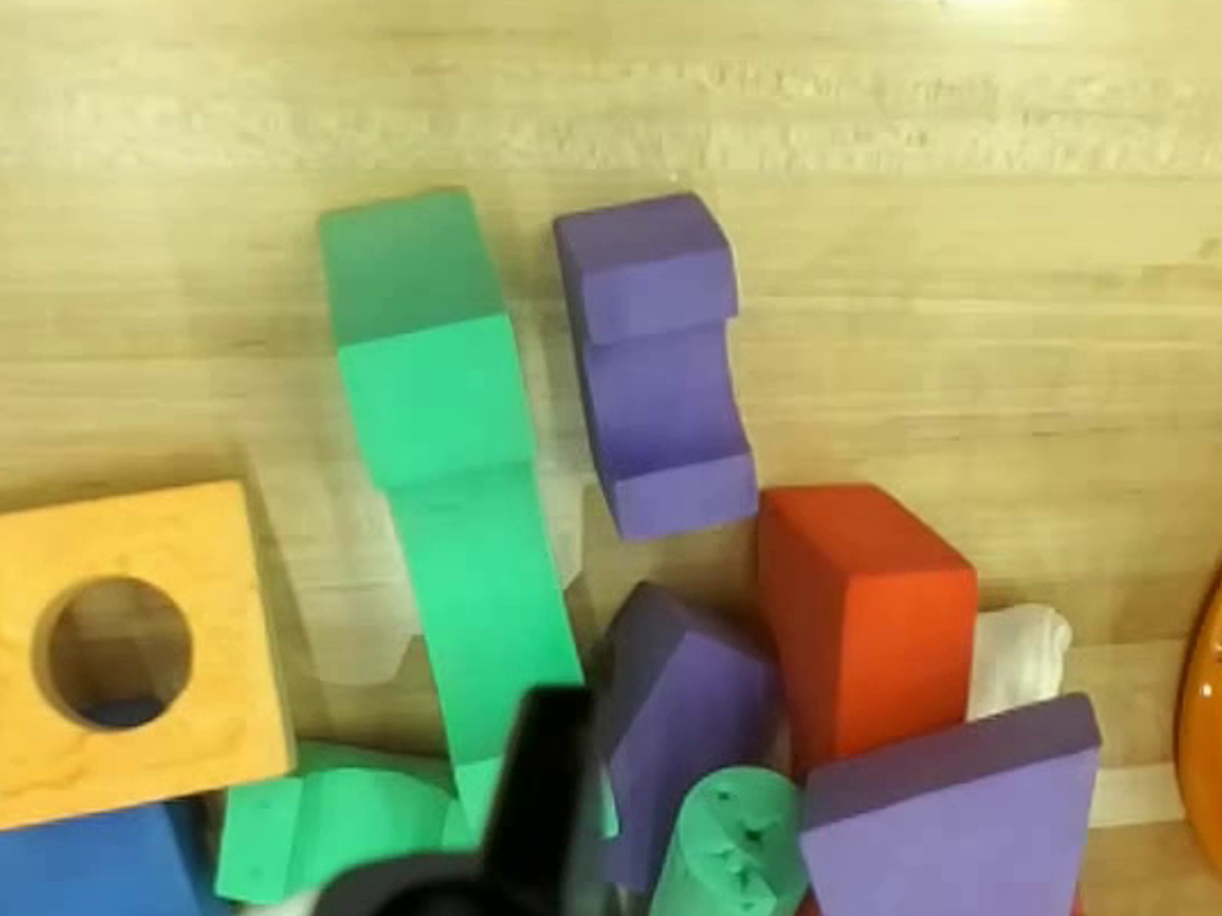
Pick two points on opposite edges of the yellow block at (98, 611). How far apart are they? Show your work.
Actual size ≈ 7.4 cm
Edges: (79, 504), (134, 803)
Size in the image = √((134 − 79)² + (803 − 504)²) = 304 px
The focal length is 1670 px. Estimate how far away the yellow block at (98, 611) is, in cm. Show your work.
Distance = focal length × actual size / size in the image = 1670 × 7.4 / 304 = 40.7 cm
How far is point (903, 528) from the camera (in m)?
0.452
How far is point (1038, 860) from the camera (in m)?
0.396
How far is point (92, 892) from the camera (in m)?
0.433
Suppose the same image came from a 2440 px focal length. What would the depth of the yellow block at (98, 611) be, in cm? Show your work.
Distance = focal length × actual size / size in the image = 2440 × 7.4 / 304 = 59.4 cm
